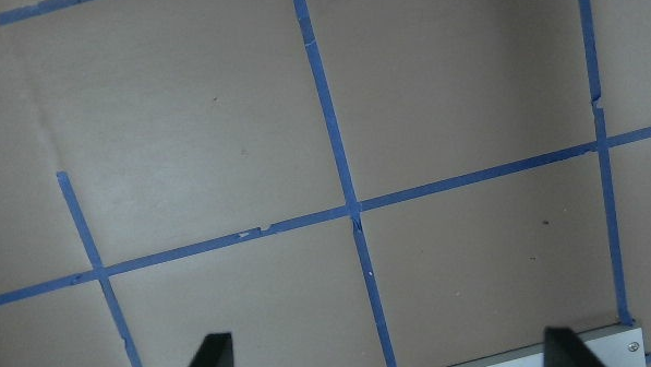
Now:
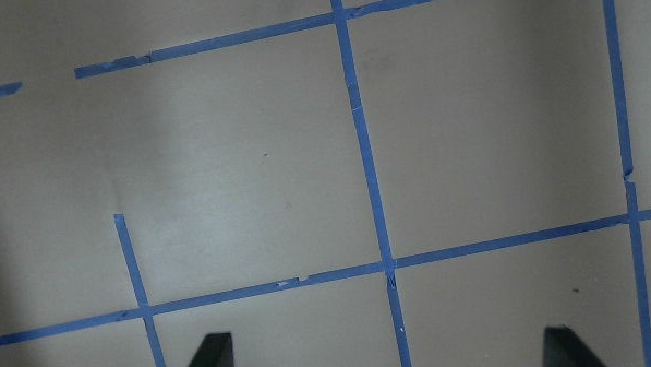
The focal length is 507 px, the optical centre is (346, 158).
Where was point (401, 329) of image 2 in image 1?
[370, 273]
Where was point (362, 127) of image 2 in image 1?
[317, 63]
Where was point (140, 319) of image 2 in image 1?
[95, 281]
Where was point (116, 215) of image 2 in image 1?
[58, 173]
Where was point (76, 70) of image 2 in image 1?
out of view
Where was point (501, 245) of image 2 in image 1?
[468, 181]
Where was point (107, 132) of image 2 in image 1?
[39, 83]
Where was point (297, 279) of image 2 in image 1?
[258, 229]
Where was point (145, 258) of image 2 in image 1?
[95, 217]
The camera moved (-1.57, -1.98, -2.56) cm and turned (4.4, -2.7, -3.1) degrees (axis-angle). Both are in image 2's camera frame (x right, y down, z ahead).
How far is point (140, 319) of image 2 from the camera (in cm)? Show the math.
In image 1: (95, 281)
Lens distortion: small
Without the rotation = (95, 281) rotated by (-4.4, 2.7, 3.1) degrees = (112, 307)
Disparity in x = 112 - 140 = -28 px
Pixels from centre = 112 - 346 = -234 px
Depth = (focal length · move right - pixels from centre · move ahead) / disparity = (507 · (-1.57) - (-234) · (-2.56)) / (-28) = (-795.99 - 599.04) / (-28) = -1395.03 / (-28) = 49.8 cm
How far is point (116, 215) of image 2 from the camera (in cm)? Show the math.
In image 1: (58, 173)
Lens distortion: small
Without the rotation = (58, 173) rotated by (-4.4, 2.7, 3.1) degrees = (86, 197)
Disparity in x = 86 - 116 = -30 px
Pixels from centre = 86 - 346 = -260 px
Depth = (focal length · move right - pixels from centre · move ahead) / disparity = (507 · (-1.57) - (-260) · (-2.56)) / (-30) = (-795.99 - 665.6) / (-30) = -1461.59 / (-30) = 48.7 cm
